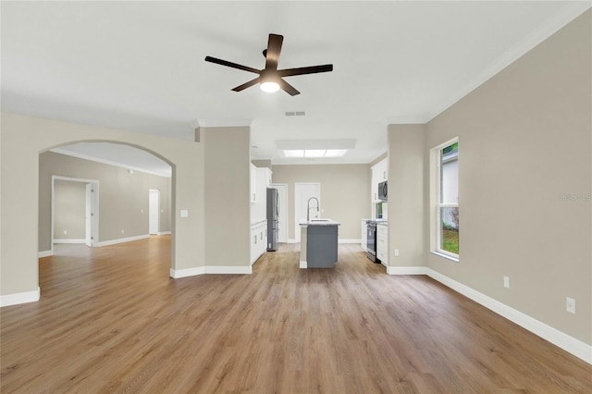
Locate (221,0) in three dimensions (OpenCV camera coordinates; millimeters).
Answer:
(-591, -1560, 2096)

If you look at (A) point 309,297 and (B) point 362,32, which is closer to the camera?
(B) point 362,32

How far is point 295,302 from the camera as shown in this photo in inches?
134

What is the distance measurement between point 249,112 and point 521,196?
12.7ft

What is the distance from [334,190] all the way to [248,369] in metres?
7.69

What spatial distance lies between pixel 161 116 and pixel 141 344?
3815 mm

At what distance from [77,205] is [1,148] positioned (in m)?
7.75

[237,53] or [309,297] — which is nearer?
[237,53]

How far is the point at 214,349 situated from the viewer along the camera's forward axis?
2.29 metres

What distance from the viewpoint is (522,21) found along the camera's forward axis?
2357 mm

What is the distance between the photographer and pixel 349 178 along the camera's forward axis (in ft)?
30.6

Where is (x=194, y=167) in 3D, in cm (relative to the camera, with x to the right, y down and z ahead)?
(-186, -54, 485)

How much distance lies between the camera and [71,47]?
2719 mm

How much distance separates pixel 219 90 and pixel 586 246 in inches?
164

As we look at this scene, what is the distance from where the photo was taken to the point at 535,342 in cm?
236

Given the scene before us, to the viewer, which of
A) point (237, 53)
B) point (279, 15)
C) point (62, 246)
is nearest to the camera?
point (279, 15)

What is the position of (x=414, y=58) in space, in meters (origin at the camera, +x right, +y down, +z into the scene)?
(1.32, -1.53, 2.93)

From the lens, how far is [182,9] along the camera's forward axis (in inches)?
86.7

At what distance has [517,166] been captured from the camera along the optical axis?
9.05ft

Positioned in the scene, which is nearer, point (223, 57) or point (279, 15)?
point (279, 15)

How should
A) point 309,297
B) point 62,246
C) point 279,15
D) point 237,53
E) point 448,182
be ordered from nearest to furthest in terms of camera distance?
point 279,15
point 237,53
point 309,297
point 448,182
point 62,246

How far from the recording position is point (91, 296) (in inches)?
146

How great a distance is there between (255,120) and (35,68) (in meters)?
2.95
